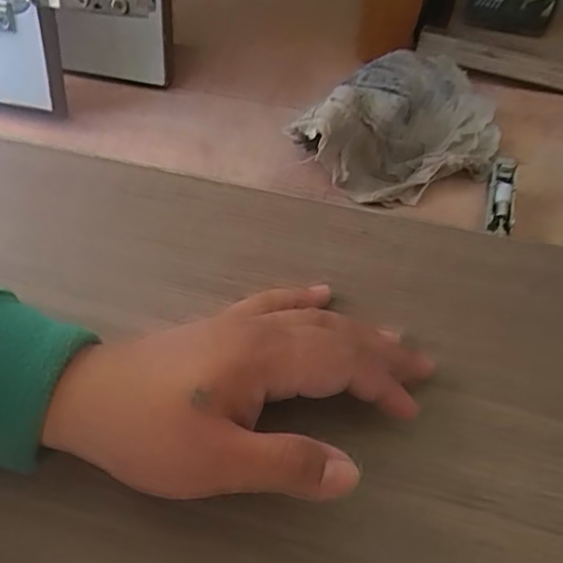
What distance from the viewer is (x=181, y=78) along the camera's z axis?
502mm

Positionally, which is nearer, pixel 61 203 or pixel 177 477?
pixel 177 477

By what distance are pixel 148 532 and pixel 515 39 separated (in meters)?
0.547

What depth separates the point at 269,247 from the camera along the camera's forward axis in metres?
0.356

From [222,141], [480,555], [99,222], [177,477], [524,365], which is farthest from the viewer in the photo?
[222,141]

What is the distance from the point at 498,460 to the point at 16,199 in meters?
0.324

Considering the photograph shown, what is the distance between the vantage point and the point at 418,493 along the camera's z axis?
10.89 inches

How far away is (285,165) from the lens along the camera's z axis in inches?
16.83

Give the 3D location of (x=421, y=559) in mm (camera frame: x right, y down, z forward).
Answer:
(63, 124, 259)

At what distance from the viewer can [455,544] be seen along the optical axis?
263 millimetres

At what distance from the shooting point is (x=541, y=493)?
27.8cm

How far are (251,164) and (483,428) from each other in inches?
9.82

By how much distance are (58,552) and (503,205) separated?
0.329 metres

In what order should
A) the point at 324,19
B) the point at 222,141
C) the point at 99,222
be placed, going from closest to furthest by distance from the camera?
the point at 99,222 < the point at 222,141 < the point at 324,19

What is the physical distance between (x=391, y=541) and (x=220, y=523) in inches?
3.09

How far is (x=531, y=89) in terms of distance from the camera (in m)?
0.507

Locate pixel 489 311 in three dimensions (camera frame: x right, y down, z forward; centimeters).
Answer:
(12.0, 1.8, 33.6)

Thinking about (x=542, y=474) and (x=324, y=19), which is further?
(x=324, y=19)

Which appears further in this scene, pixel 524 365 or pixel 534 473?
pixel 524 365

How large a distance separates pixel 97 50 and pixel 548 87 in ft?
1.321

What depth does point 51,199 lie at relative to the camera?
1.232 feet

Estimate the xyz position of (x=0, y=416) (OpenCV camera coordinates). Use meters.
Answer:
(-0.117, 0.056, 0.241)

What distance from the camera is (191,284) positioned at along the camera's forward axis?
33.9cm
